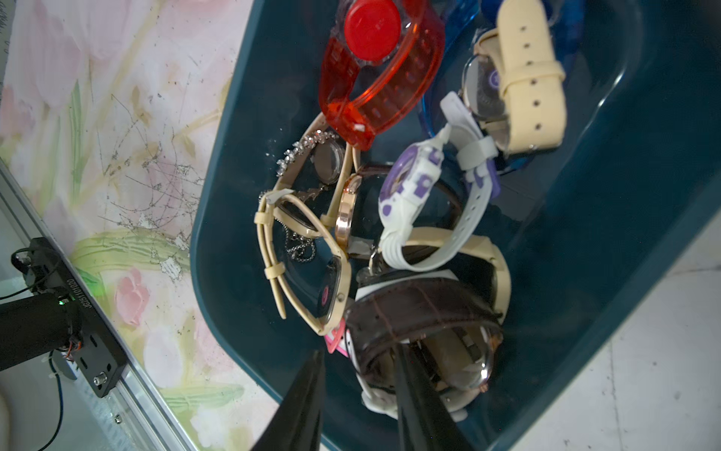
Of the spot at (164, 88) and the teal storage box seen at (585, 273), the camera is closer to the teal storage box seen at (585, 273).
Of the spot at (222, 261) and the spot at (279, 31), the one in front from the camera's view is the spot at (279, 31).
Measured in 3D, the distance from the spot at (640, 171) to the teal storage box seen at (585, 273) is 1.5 inches.
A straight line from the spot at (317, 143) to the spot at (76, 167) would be 12.6 inches long.
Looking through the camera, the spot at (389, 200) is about 3.9 inches away.
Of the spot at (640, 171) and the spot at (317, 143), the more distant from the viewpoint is the spot at (317, 143).
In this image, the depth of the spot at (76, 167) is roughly 11.2 inches.
